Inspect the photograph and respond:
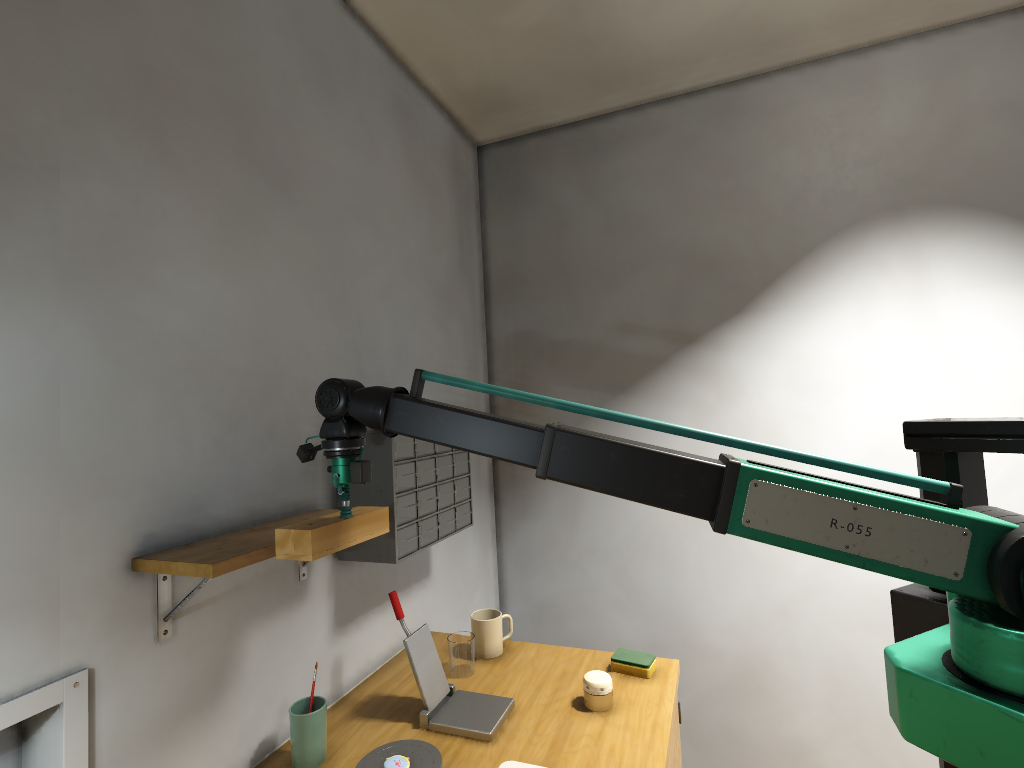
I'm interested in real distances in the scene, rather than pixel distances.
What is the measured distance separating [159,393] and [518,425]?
0.596 meters

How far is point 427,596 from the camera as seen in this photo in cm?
156.3

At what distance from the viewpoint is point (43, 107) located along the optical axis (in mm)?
724

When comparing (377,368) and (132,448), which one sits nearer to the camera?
(132,448)

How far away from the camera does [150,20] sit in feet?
2.881

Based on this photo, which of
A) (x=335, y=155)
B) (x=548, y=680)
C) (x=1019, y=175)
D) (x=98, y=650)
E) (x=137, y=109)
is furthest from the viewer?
(x=1019, y=175)

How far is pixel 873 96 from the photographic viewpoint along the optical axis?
1.655 meters

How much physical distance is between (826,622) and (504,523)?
1127mm

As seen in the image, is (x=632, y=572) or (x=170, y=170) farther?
(x=632, y=572)

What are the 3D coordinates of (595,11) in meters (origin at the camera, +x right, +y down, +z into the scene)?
(0.236, -1.051, 1.462)

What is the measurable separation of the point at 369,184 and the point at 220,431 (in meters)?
0.814

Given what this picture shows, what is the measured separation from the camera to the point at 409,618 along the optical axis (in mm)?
1467

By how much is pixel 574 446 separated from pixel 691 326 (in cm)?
127.2

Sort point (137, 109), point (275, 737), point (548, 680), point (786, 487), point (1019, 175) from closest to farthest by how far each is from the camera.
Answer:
point (786, 487) < point (137, 109) < point (275, 737) < point (548, 680) < point (1019, 175)

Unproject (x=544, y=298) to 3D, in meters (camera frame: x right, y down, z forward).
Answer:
(0.127, -0.335, 2.030)

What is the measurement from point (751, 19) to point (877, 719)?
2.144 metres

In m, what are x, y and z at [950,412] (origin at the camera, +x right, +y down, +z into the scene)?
(1.315, 0.085, 1.554)

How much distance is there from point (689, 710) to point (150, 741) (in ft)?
5.360

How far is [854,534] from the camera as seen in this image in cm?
61.5

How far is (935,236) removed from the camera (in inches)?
62.33

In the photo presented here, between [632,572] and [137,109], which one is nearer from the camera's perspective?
[137,109]

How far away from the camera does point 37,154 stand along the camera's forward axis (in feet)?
2.341

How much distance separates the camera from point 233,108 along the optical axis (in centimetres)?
102.5
